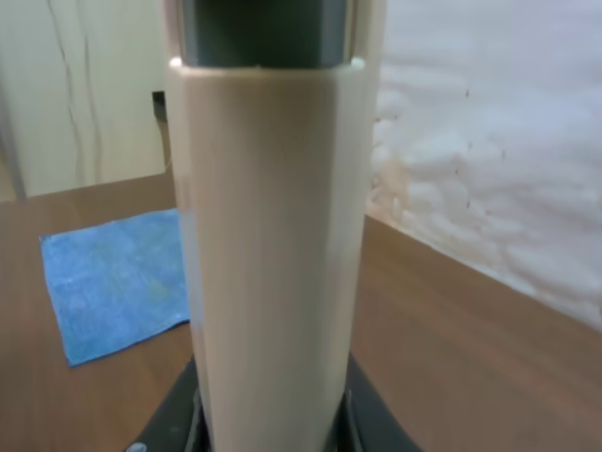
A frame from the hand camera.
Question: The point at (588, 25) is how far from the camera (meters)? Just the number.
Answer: 0.423

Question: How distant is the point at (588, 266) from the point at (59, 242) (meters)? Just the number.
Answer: 0.682

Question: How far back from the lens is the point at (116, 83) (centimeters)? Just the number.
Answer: 135.7

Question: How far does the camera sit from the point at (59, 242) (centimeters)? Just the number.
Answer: 59.0

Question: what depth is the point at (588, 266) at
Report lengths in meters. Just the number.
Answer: 0.460

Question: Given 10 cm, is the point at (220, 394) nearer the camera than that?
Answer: Yes

